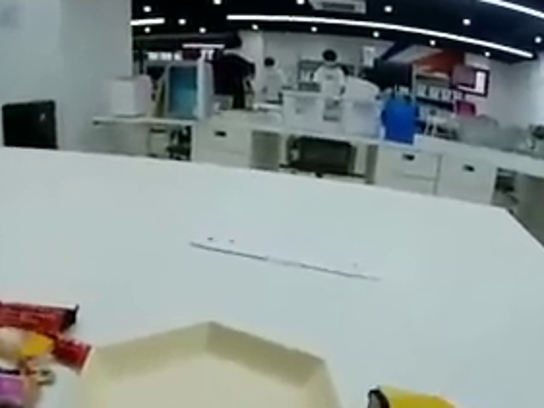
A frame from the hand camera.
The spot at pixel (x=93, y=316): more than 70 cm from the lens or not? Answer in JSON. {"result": false}
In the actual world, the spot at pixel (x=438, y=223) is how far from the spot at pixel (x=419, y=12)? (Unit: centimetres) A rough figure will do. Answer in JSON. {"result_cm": 645}
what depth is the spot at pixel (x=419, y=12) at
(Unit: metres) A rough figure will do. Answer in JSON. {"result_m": 6.03}
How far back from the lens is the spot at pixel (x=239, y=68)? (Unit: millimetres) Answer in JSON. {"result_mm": 4328}
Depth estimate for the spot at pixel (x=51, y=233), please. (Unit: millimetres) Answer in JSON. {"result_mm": 603}
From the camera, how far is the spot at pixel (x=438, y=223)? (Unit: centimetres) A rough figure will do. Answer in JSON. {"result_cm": 88}
